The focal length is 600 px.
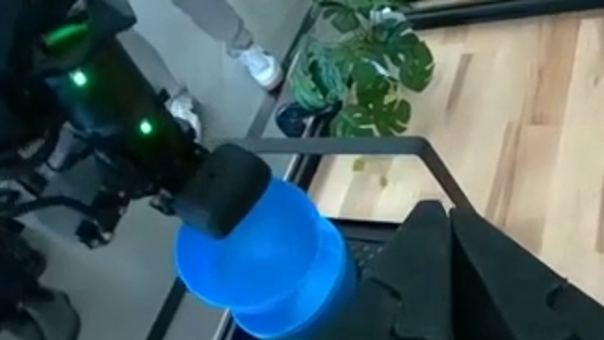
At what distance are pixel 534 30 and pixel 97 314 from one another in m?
1.920

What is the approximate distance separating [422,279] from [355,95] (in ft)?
1.837

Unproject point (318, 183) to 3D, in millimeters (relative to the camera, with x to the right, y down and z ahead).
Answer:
(21, 14, 677)

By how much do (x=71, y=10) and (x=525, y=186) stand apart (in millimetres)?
385

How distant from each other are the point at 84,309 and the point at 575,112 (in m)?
2.031

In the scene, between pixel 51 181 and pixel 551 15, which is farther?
pixel 551 15

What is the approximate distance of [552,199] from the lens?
501 millimetres

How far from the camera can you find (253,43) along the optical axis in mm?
2401

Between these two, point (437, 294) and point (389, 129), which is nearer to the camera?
point (437, 294)

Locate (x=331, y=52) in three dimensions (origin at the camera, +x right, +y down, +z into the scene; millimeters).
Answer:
(33, -124, 634)

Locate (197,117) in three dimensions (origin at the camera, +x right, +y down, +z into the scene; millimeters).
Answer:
(-397, -209, 2455)

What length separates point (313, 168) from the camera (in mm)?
693

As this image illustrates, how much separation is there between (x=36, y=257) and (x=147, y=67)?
0.837m

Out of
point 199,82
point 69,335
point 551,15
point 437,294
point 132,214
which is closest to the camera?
point 437,294

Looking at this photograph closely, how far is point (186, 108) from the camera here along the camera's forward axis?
7.966 ft

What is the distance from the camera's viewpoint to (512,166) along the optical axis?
21.38 inches

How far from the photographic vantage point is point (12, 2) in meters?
0.338

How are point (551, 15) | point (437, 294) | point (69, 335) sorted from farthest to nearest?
point (69, 335) → point (551, 15) → point (437, 294)

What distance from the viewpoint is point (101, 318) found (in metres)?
2.160

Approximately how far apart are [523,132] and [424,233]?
1.664 feet

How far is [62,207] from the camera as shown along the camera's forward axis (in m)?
0.417

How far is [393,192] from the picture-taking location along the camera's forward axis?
0.608 m

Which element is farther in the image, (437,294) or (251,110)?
(251,110)
